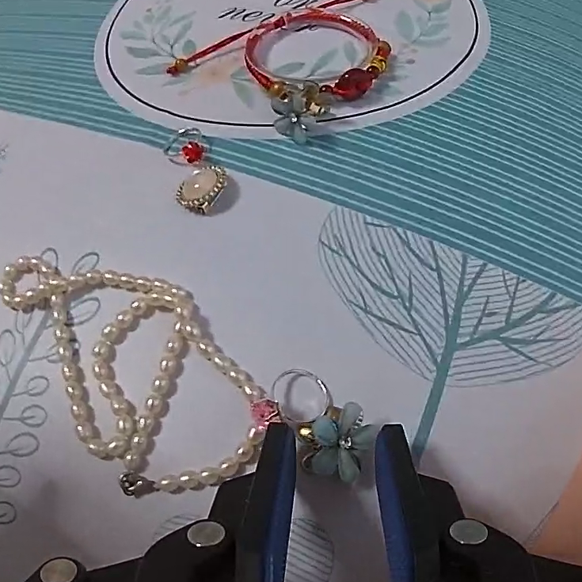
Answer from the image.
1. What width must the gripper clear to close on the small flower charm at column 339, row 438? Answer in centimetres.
Approx. 2 cm
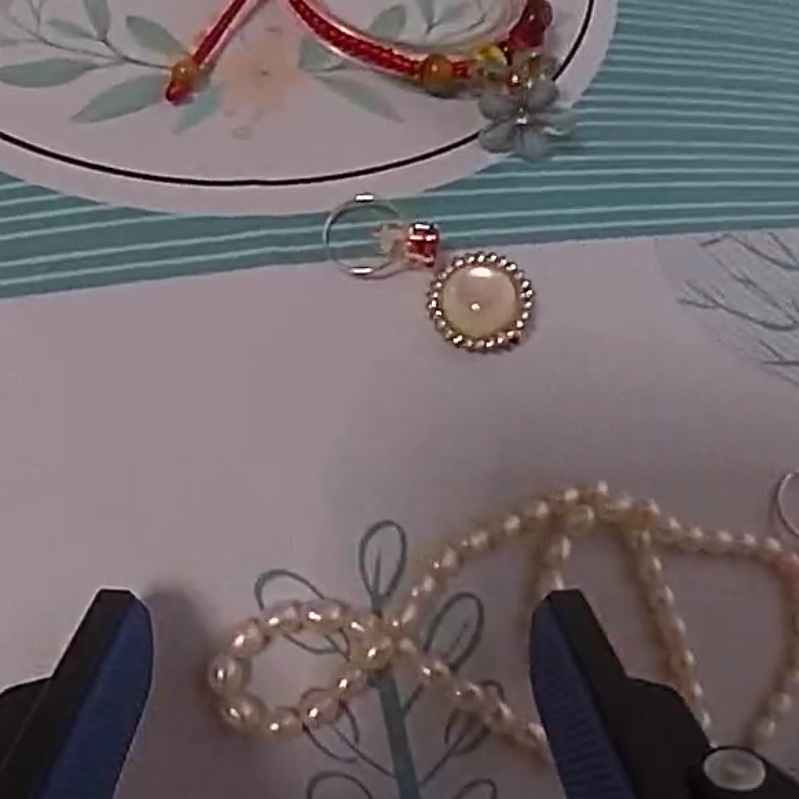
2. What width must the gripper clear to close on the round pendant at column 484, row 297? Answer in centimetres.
Approx. 2 cm
